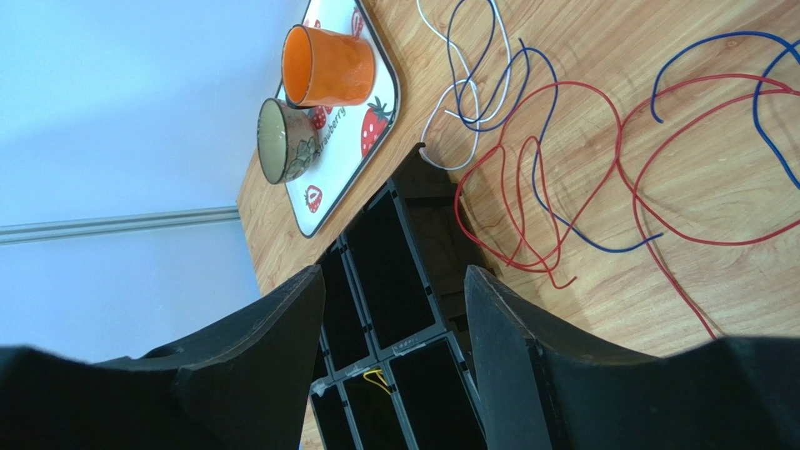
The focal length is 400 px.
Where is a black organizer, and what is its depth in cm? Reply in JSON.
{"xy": [395, 261], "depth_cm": 45.4}
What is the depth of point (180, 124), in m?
0.749
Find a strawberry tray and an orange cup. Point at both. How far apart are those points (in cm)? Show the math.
Strawberry tray: pixel (354, 127), depth ~ 53.9 cm
Orange cup: pixel (329, 60), depth ~ 44.2 cm
Gap in the image plane ~ 5.4 cm
Depth gap = 53.9 - 44.2 = 9.7 cm
Straight-line distance = sqrt(gap in the image plane**2 + depth gap**2) = sqrt(5.4**2 + 9.7**2) = 11.1 cm
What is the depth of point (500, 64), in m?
0.343
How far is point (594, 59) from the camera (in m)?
0.279
